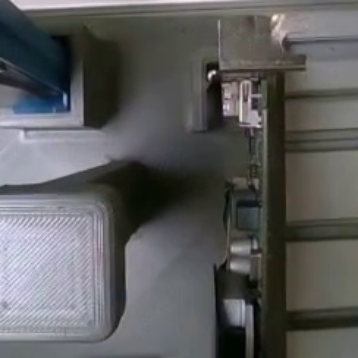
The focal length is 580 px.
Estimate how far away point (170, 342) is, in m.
0.247
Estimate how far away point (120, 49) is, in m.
0.243
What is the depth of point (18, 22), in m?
0.152
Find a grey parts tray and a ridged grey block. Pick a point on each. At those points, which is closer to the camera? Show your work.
Grey parts tray: pixel (153, 281), depth ≈ 24.6 cm
Ridged grey block: pixel (43, 263), depth ≈ 10.5 cm
Comparison: 10.5 < 24.6
Closer: ridged grey block
